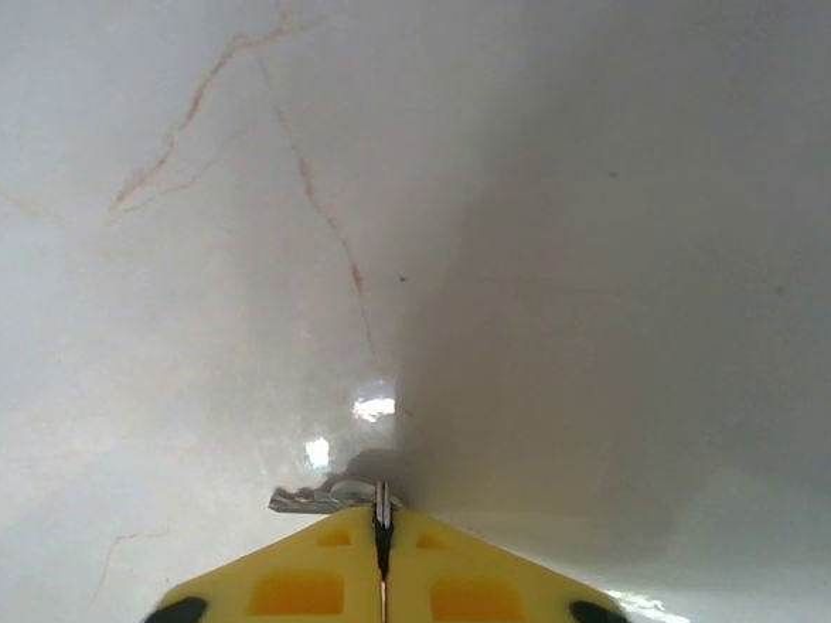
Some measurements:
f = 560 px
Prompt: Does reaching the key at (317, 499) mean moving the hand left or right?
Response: left

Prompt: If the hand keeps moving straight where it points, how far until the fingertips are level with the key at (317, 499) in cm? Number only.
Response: 1.2

